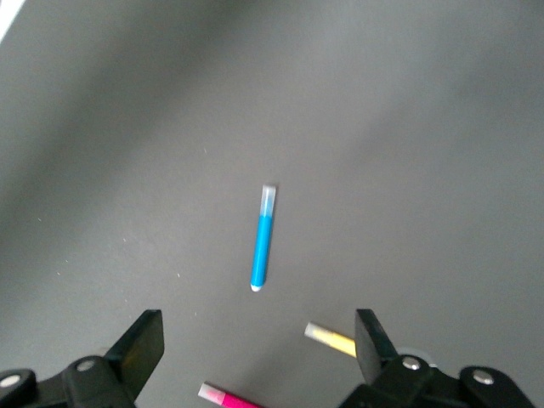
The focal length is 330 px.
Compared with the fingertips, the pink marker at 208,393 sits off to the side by eight centimetres left.
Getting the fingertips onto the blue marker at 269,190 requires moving one centimetre right, five centimetres up and twenty-four centimetres forward.
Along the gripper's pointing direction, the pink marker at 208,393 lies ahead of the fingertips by twenty-seven centimetres.
